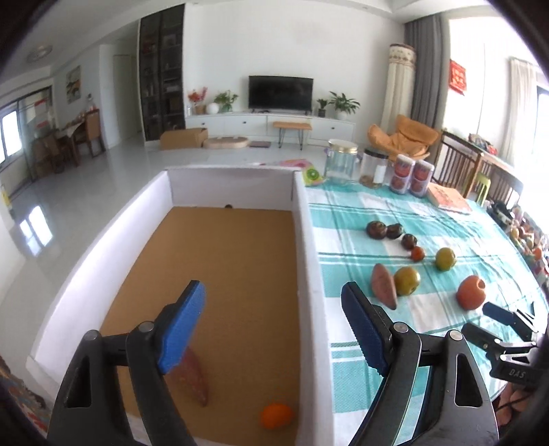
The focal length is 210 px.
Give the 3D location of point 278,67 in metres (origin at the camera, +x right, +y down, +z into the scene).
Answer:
(0.087, -2.125, 2.229)

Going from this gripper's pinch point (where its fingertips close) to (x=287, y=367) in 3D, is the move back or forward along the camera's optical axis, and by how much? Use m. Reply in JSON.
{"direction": "forward", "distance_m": 0.071}

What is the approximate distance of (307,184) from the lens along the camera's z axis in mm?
559

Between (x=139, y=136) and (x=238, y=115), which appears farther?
(x=139, y=136)

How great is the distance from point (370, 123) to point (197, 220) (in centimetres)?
300.1

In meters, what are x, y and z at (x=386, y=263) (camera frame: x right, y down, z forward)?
(0.208, 0.066, 0.342)

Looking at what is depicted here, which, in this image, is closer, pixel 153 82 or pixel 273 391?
pixel 273 391

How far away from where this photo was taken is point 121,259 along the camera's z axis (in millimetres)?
273

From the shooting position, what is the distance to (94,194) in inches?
65.32

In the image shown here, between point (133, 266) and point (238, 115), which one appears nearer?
point (133, 266)

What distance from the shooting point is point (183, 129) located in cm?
247.1

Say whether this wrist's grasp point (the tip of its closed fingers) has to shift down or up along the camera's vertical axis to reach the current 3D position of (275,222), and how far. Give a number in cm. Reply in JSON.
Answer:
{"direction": "up", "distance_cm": 4.6}

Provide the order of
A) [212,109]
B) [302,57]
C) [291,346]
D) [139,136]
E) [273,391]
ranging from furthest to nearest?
[139,136]
[212,109]
[302,57]
[291,346]
[273,391]

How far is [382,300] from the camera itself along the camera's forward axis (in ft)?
0.865

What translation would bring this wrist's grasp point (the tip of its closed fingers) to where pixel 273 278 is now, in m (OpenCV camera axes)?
(0.003, 0.040, 0.178)

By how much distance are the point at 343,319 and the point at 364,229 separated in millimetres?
229

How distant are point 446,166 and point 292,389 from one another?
2.678 m

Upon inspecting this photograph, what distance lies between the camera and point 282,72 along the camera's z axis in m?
2.265

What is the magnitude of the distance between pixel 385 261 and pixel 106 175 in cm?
294.5

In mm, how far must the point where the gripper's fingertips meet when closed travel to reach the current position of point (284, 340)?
143

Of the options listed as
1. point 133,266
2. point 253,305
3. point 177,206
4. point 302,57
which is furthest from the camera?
point 302,57

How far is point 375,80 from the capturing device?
215.7cm

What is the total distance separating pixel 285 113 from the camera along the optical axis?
2533 mm

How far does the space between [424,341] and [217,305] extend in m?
0.252

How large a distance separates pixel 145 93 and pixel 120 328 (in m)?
3.451

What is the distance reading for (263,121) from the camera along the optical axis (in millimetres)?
2548

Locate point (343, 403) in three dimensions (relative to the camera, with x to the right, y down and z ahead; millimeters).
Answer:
(80, 196, 166)
